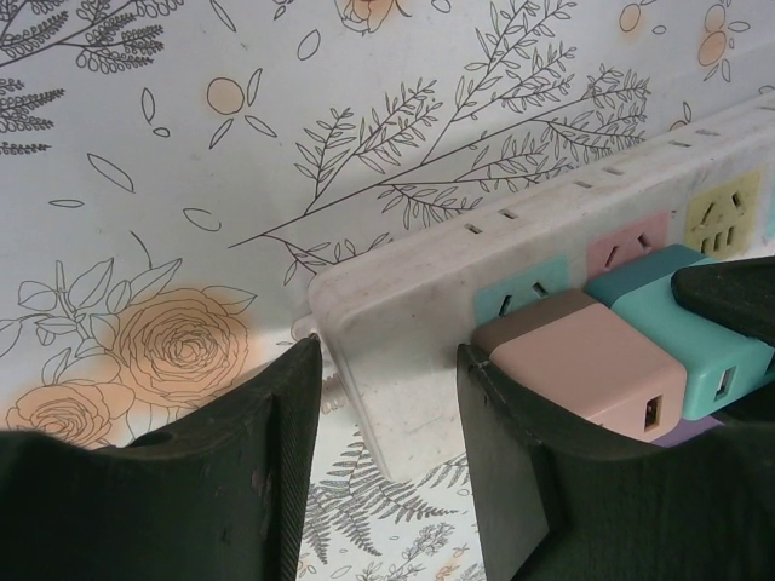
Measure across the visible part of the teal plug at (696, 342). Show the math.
Real size ≈ 4.9 cm
Opposite edges: (639, 260), (736, 398)
Size in pixels = √((736 − 639)² + (398 − 260)²) = 169 px
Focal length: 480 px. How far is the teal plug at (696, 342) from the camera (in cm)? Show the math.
Distance from the camera = focal length × real size ÷ size in pixels = 480 × 4.9 ÷ 169 = 13.9 cm
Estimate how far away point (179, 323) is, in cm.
14.5
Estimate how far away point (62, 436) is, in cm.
14.6
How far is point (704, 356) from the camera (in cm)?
12.1
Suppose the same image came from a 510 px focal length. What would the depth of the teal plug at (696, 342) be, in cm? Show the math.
Distance from the camera = focal length × real size ÷ size in pixels = 510 × 4.9 ÷ 169 = 14.8 cm
